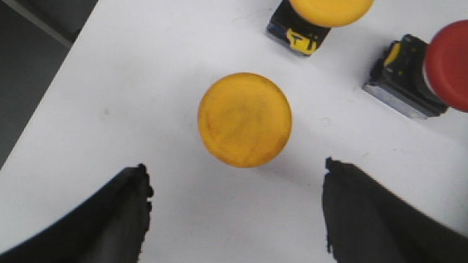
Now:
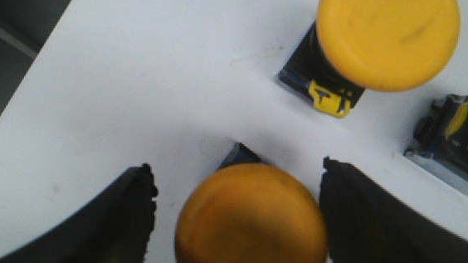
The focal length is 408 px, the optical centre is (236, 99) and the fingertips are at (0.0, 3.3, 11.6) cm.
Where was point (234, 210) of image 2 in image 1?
[233, 98]
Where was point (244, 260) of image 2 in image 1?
[240, 127]
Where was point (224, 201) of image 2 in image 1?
[226, 93]
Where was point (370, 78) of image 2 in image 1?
[320, 18]
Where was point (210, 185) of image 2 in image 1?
[217, 85]
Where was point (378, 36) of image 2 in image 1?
out of view
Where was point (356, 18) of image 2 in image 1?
out of view
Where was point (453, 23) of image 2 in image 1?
out of view
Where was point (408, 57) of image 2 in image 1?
[341, 3]
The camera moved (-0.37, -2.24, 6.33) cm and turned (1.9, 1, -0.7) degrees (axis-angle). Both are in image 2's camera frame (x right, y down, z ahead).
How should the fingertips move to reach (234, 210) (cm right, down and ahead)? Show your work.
Match in image 1: (233, 98)
Lens distortion: small
With the camera's turn undone = (233, 98) rotated by (-1.9, -1, 0.7) degrees = (226, 111)
Shift in y = 111 − 210 = -99 px
Pixels from centre = 111 − 99 = 12 px
Depth = (focal length × move down − pixels from centre × move ahead) ÷ shift = (408 × (-2.24) − 12 × 6.33) ÷ (-99) = (-913.92 − 75.96) ÷ (-99) = -989.88 ÷ (-99) = 10.0 cm
Right of the camera = (x − centre x) × depth ÷ focal length = (234 − 236) × 10.0 ÷ 408 = 0.0 cm
Down from the camera = (y − centre y) × depth ÷ focal length = (210 − 99) × 10.0 ÷ 408 = 2.7 cm
From the fingertips = (right, down, depth) − fingertips = (0.0, 2.7, 10.0) − (0.0, 3.3, 11.6) = (0.0, -0.6, -1.6) cm
Between the fingers? maybe
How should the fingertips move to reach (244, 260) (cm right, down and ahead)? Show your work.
Match in image 1: (240, 127)
Lens distortion: small
With the camera's turn undone = (240, 127) rotated by (-1.9, -1, 0.7) degrees = (232, 141)
Shift in y = 141 − 260 = -119 px
Pixels from centre = 141 − 99 = 42 px
Depth = (focal length × move down − pixels from centre × move ahead) ÷ shift = (408 × (-2.24) − 42 × 6.33) ÷ (-119) = (-913.92 − 265.86) ÷ (-119) = -1179.78 ÷ (-119) = 9.9 cm
Right of the camera = (x − centre x) × depth ÷ focal length = (244 − 236) × 9.9 ÷ 408 = 0.2 cm
Down from the camera = (y − centre y) × depth ÷ focal length = (260 − 99) × 9.9 ÷ 408 = 3.9 cm
From the fingertips = (right, down, depth) − fingertips = (0.2, 3.9, 9.9) − (0.0, 3.3, 11.6) = (0.2, 0.6, -1.7) cm
Between the fingers? yes
